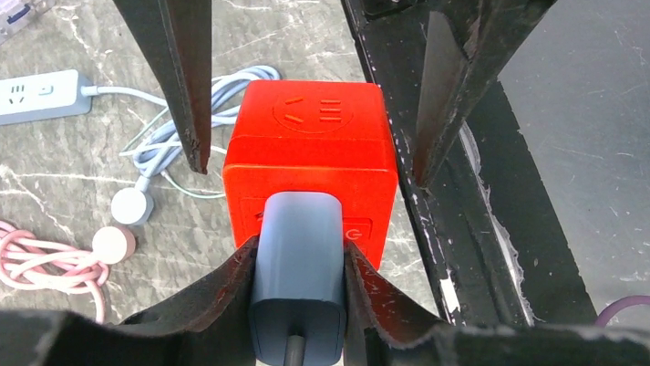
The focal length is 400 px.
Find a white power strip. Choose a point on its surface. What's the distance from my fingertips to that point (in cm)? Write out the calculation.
Where the fingertips would meet: at (304, 248), depth ≈ 14.9 cm
White power strip: at (36, 97), depth ≈ 43.4 cm
Ahead = object depth - fingertip depth = 43.4 - 14.9 = 28.5 cm
Right of the fingertips ≈ -31.2 cm
Down from the fingertips ≈ -13.5 cm
Distance = √(ahead² + right² + down²) = √(28.5² + (-31.2)² + (-13.5)²) = 44.4 cm
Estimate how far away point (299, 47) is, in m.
0.430
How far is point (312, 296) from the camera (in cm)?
10.4
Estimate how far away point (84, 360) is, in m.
0.042
